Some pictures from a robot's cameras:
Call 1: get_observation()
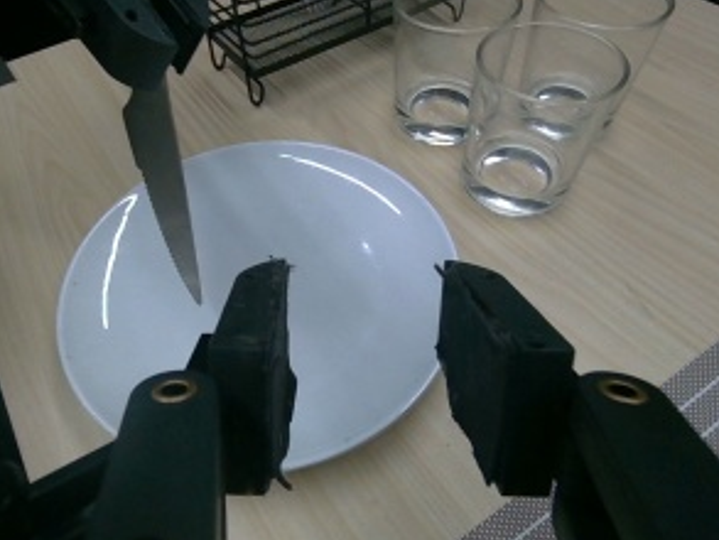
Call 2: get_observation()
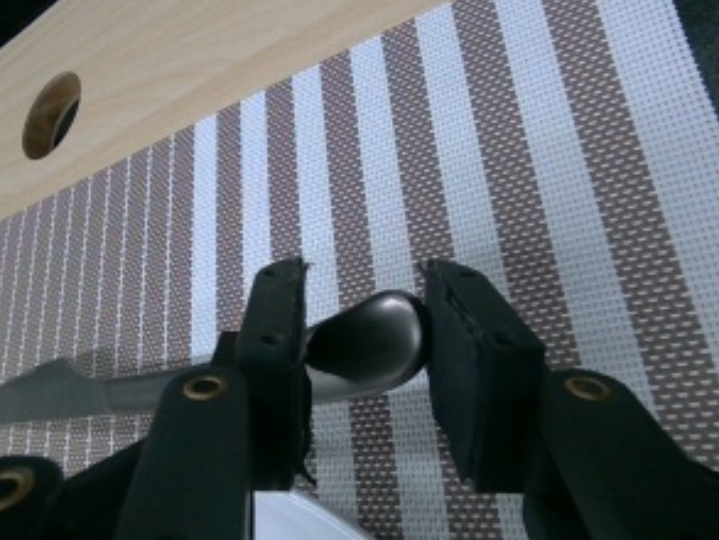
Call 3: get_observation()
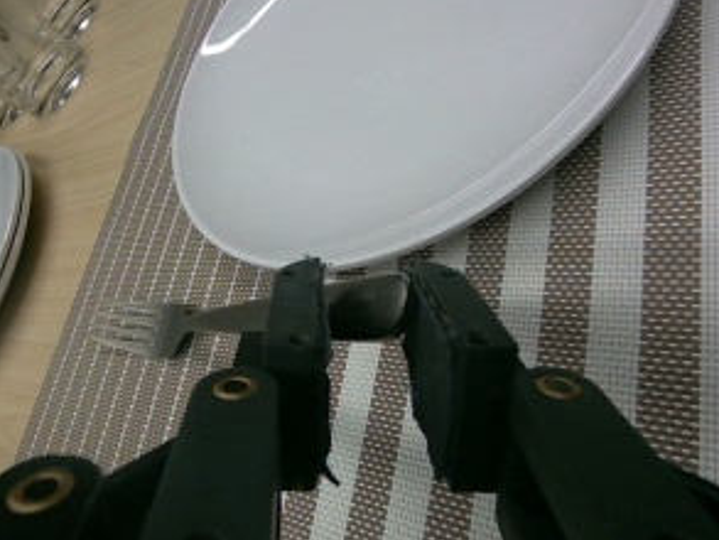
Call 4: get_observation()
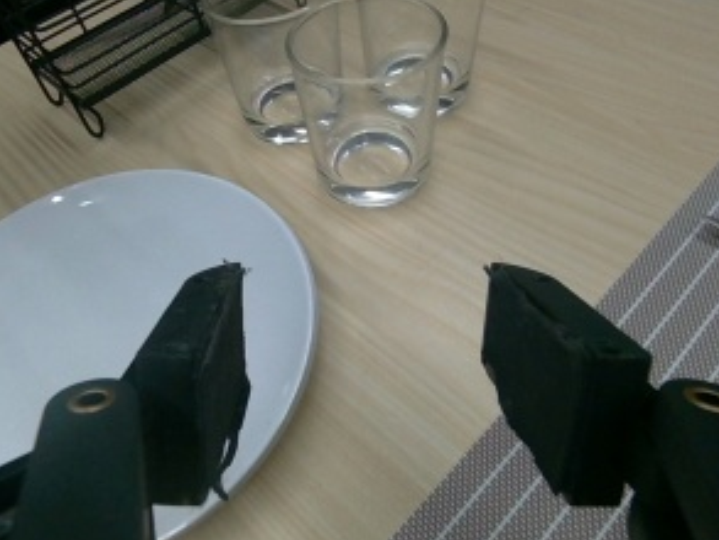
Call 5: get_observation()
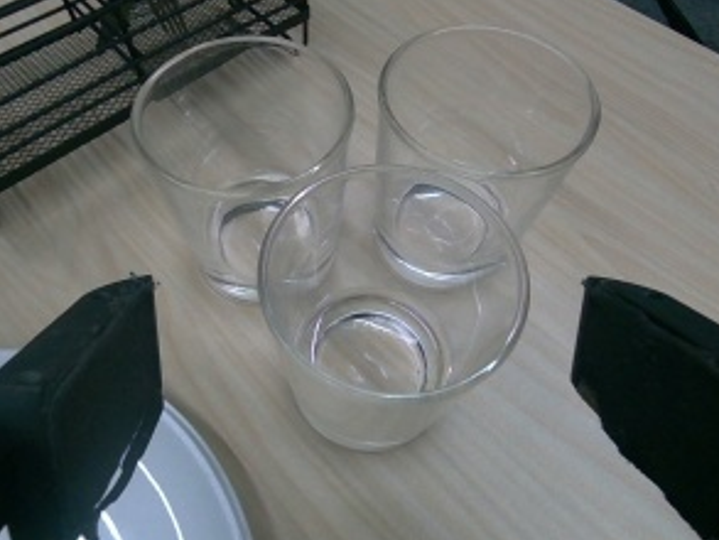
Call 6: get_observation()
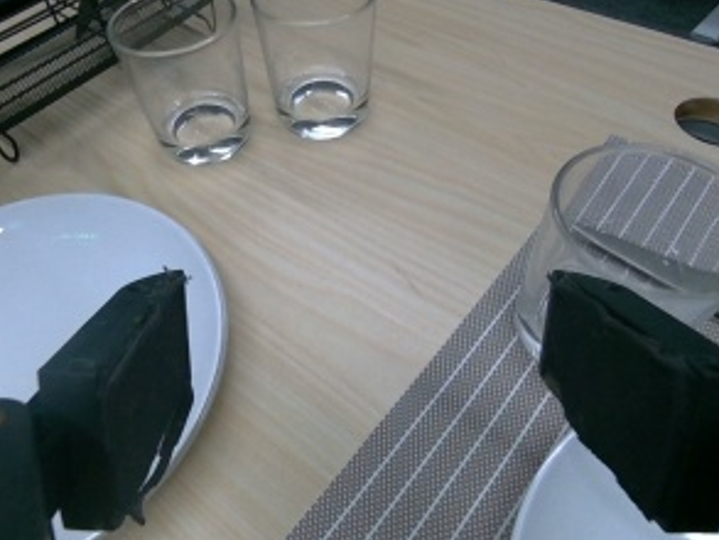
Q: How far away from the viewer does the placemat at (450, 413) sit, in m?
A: 0.244
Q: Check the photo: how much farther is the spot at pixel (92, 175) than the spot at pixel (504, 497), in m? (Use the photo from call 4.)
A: 0.124
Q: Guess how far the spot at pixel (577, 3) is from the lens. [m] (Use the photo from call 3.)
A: 0.161
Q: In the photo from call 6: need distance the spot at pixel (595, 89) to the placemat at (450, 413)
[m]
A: 0.265
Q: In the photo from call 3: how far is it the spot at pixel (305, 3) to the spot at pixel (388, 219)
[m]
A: 0.139
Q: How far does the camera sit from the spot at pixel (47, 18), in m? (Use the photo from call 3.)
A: 0.411
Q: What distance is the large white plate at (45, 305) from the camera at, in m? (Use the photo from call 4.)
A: 0.261
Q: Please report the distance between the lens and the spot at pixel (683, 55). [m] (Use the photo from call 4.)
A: 0.353
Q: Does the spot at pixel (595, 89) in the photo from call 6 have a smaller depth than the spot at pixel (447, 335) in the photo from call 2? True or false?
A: false
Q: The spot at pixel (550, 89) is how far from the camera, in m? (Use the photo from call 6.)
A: 0.382
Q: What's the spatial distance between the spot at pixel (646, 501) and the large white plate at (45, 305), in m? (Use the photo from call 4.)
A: 0.275
